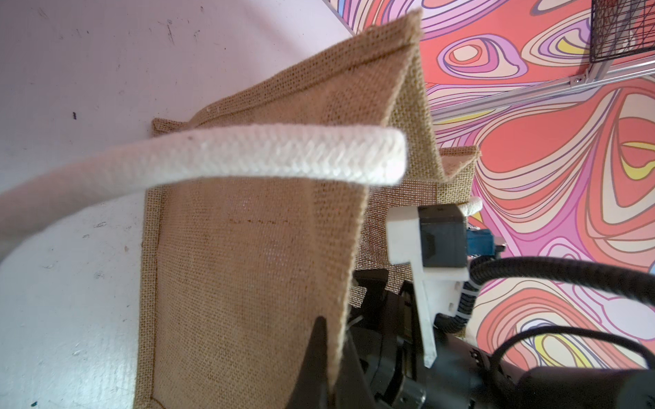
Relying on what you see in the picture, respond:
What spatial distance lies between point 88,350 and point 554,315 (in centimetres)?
96.7

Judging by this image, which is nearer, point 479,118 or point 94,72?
point 94,72

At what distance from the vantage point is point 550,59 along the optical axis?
2.019 feet

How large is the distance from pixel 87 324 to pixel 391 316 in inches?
9.40

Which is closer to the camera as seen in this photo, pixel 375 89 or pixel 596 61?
pixel 375 89

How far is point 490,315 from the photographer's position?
2.459ft

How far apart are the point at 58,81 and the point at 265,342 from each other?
238mm

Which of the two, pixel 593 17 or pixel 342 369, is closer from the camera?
pixel 342 369

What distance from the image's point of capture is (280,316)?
0.372 ft

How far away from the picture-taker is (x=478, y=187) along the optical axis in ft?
2.609

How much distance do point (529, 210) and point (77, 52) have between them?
38.30 inches

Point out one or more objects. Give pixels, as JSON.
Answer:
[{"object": "white rope handle", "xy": [245, 158]}]

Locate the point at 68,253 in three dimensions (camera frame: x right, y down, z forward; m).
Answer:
(-0.199, 0.035, 0.177)

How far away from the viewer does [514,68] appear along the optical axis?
2.148 ft

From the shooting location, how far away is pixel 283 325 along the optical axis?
111 mm

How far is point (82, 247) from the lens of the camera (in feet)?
0.598

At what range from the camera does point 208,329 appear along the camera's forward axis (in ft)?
0.516

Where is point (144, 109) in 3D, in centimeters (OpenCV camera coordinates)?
(-17.2, -8.4, 21.4)
